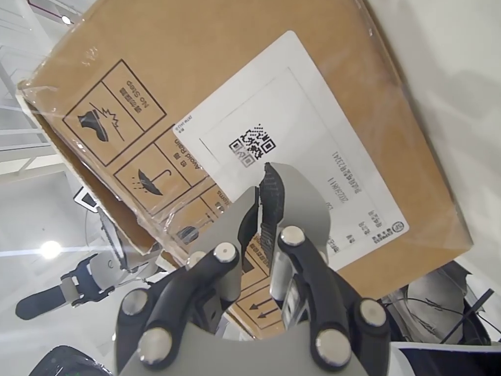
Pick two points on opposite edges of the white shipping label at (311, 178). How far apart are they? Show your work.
Real span ~ 13.3 cm
Edge pixels: (230, 79), (371, 251)
Apparent span = sqrt((371 - 230)**2 + (251 - 79)**2) = 222 px
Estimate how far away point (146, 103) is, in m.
0.123
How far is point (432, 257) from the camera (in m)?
0.149
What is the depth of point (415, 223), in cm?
14.1
